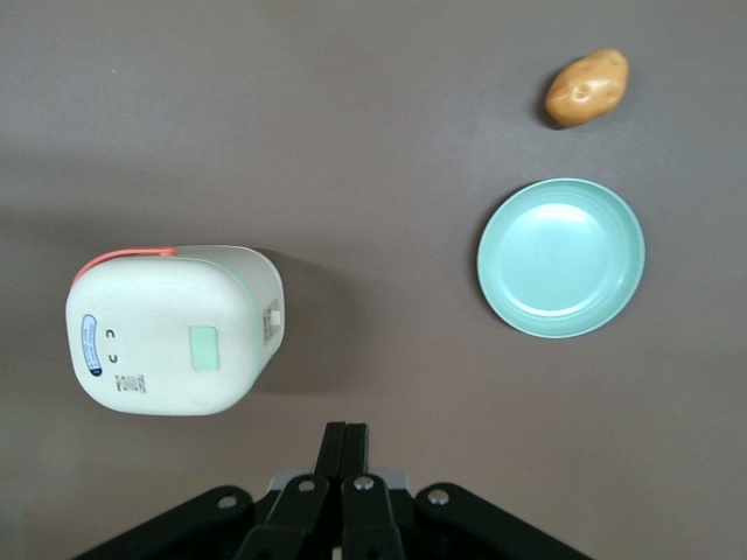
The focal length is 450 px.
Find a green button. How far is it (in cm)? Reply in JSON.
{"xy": [203, 337], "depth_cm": 42.6}
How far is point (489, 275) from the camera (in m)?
0.563
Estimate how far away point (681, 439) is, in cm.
60.5
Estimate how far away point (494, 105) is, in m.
0.539
